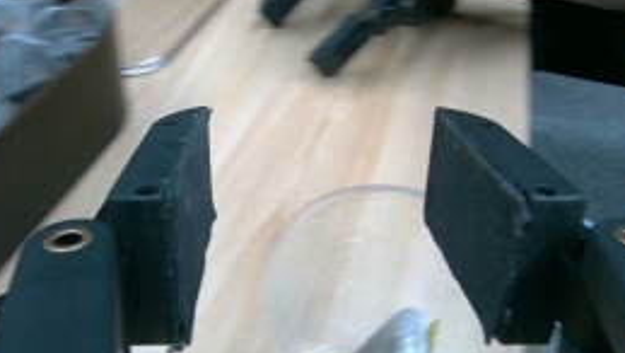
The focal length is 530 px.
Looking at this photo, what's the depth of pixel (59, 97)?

22.2 centimetres

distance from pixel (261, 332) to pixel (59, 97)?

13.4 centimetres

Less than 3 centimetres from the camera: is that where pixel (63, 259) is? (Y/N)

N

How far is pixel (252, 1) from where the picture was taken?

40.3 centimetres

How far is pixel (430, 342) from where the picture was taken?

16.7 centimetres

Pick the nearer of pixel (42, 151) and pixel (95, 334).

pixel (95, 334)

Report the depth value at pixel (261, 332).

21.9 centimetres

